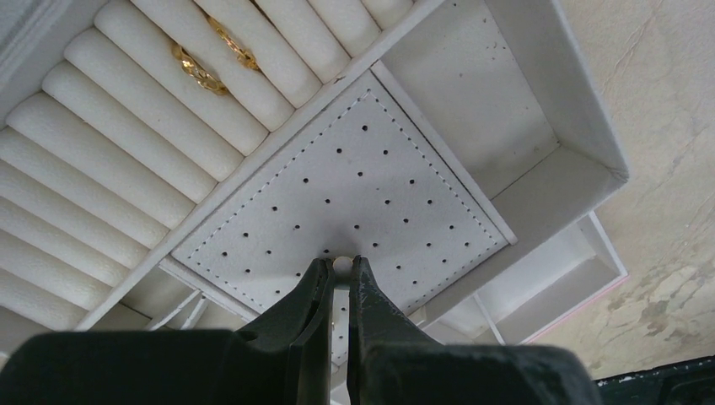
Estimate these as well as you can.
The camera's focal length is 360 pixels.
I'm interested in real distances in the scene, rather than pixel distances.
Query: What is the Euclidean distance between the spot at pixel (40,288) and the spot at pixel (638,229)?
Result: 36.0 centimeters
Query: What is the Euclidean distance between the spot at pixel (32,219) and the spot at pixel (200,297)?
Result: 6.5 centimeters
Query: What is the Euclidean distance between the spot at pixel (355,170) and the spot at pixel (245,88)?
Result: 4.7 centimeters
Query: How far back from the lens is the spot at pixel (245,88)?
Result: 12.1 centimeters
